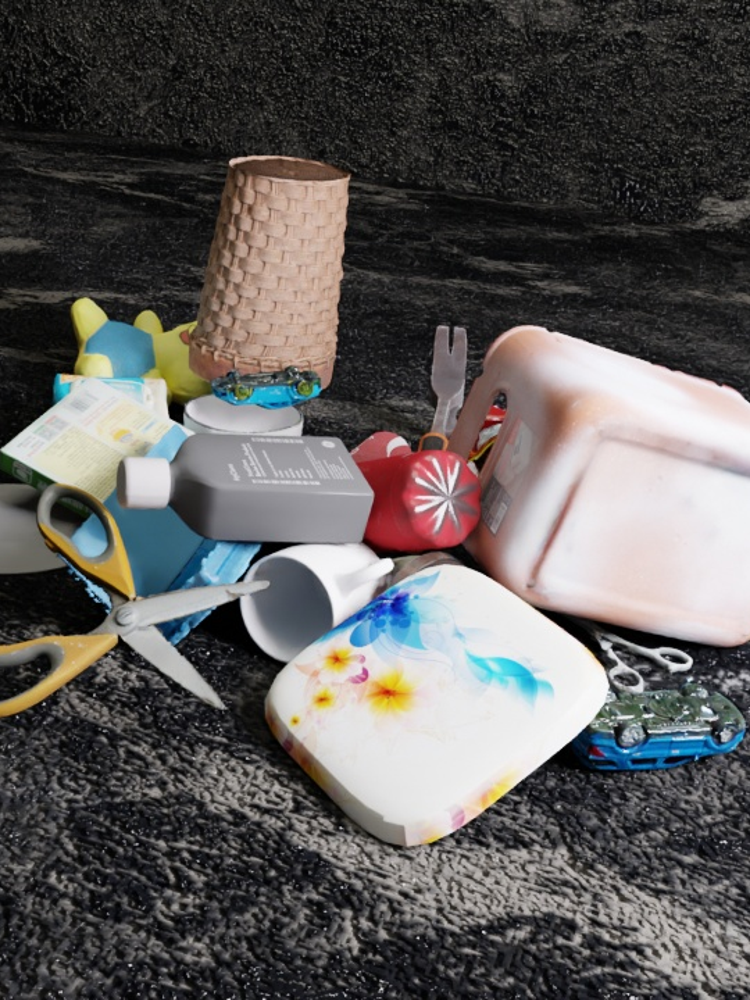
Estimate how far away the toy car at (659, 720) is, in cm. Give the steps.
Edge pixels: (572, 741), (746, 727)
True size ≈ 11.6 cm
Apparent size = √((746 - 572)² + (741 - 727)²) = 175 px
Focal length ≈ 1270 px
Depth = focal length · true size / apparent size = 1270 · 11.6 / 175 = 84.2 cm
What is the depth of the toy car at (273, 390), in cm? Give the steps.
Edge pixels: (211, 392), (321, 384)
True size ≈ 10.5 cm
Apparent size = √((321 - 211)² + (392 - 384)²) = 110 px
Depth = focal length · true size / apparent size = 1270 · 10.5 / 110 = 121.2 cm
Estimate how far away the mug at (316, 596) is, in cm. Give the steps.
Edge pixels: (263, 652), (391, 559)
True size ≈ 11.5 cm
Apparent size = √((391 - 263)² + (652 - 559)²) = 158 px
Depth = focal length · true size / apparent size = 1270 · 11.5 / 158 = 92.4 cm
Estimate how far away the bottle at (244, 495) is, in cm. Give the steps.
Edge pixels: (118, 484), (373, 492)
True size ≈ 18.3 cm
Apparent size = √((373 - 118)² + (492 - 484)²) = 255 px
Depth = focal length · true size / apparent size = 1270 · 18.3 / 255 = 91.1 cm
